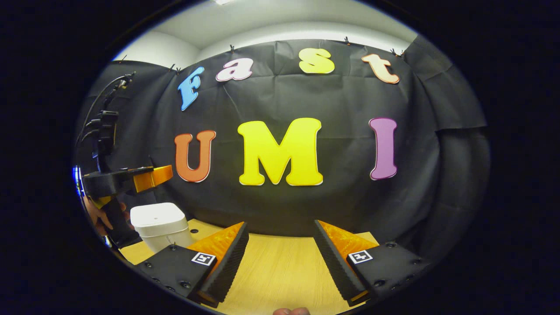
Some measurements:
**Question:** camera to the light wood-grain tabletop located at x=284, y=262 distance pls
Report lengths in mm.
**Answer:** It's about 423 mm away.

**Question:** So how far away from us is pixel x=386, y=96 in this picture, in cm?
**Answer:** The camera is 49.8 cm from pixel x=386, y=96.

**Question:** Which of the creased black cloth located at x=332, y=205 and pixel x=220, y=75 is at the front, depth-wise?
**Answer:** The creased black cloth located at x=332, y=205 is closest.

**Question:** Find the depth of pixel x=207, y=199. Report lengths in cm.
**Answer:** Roughly 61.7 cm.

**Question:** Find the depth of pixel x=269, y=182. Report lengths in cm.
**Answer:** I'd estimate 56.5 cm.

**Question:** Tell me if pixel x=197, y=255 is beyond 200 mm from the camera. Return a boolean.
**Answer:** false

